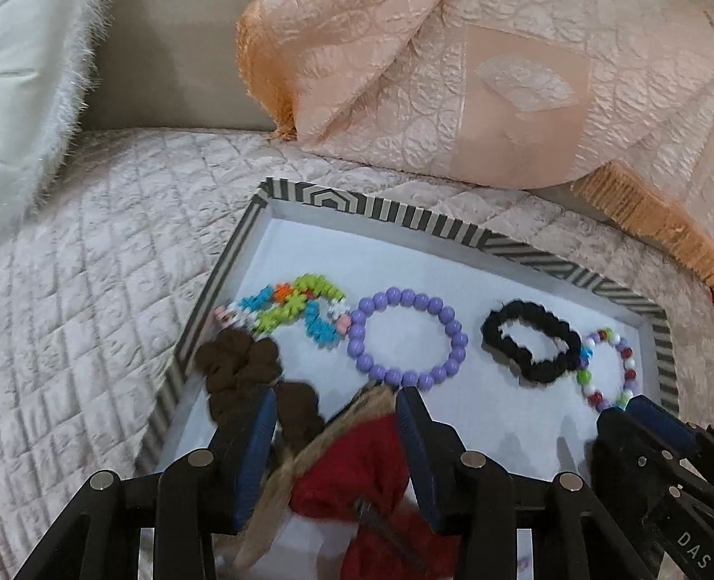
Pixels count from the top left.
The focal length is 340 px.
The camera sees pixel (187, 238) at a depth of 224 millimetres.
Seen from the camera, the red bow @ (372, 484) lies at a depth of 124 millimetres.
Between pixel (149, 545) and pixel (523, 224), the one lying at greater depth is pixel (523, 224).
